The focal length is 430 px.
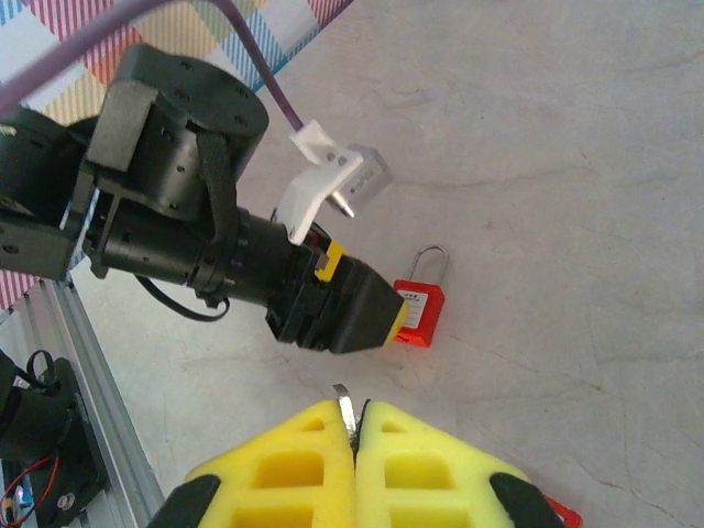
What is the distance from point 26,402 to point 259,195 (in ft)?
1.04

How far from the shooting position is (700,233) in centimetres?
28.9

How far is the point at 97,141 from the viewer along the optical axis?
7.46 inches

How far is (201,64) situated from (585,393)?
0.948 ft

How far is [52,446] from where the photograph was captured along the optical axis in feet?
1.36

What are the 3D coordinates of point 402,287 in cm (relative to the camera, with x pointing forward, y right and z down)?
(34.5, 4.4, 1.8)

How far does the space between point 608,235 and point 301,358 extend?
25.9 cm

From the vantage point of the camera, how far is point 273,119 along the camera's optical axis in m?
0.62

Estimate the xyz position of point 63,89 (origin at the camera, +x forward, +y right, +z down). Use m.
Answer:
(0.577, -0.382, -0.237)

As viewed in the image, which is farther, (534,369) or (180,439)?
(180,439)

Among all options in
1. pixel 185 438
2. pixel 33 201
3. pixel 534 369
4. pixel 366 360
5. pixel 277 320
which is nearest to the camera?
pixel 33 201

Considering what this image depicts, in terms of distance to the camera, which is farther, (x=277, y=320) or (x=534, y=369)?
(x=534, y=369)

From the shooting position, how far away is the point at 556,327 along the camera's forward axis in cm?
29.6

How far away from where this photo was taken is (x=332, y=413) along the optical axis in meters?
0.09

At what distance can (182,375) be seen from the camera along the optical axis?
1.387 feet

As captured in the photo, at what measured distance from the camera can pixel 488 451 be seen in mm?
272

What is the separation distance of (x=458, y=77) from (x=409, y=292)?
0.29 metres
